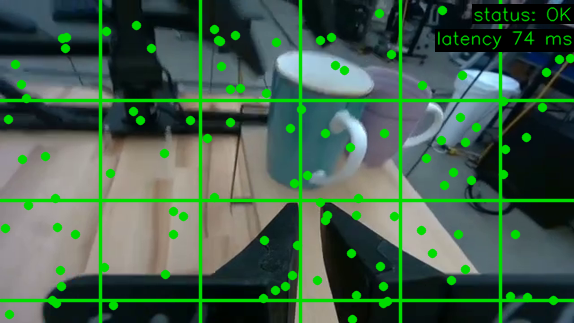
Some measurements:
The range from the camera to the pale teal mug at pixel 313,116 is 25 centimeters.
